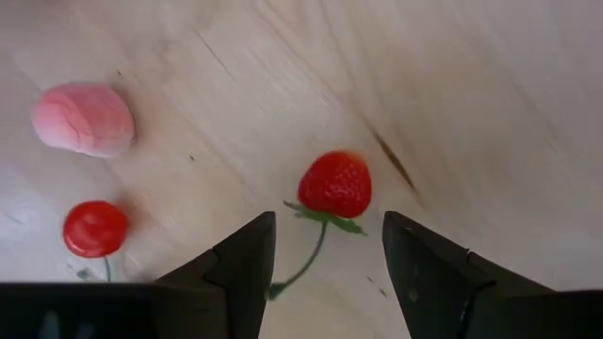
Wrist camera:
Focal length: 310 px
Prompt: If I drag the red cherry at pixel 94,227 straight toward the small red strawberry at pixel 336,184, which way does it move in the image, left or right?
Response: right

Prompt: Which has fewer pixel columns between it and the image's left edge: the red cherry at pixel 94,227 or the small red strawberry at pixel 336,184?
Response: the red cherry

